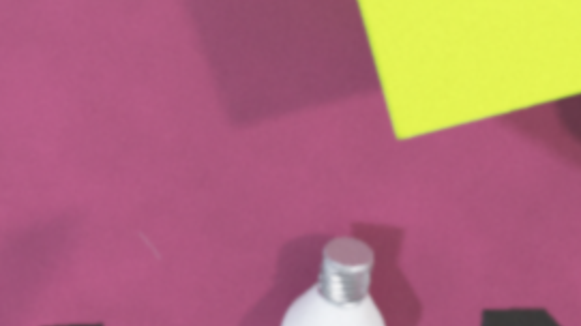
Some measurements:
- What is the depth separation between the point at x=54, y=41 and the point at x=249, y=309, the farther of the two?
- 51 mm more distance.
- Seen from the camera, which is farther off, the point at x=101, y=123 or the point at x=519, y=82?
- I'd go with the point at x=101, y=123.
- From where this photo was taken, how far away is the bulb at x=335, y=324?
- The camera is 250 mm from the bulb at x=335, y=324.
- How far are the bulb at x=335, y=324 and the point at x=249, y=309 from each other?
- About 38 mm apart.
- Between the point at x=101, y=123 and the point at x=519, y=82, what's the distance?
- 114 mm or so.
